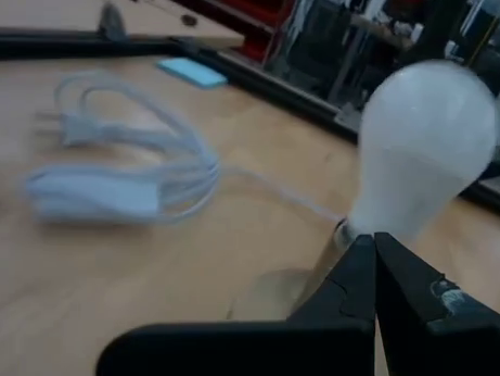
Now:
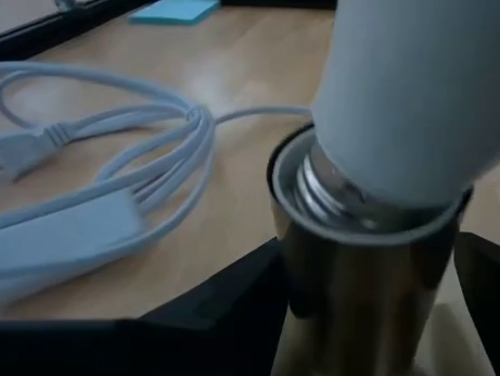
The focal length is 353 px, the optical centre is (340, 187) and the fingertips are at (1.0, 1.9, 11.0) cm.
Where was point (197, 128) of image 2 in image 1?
[213, 169]
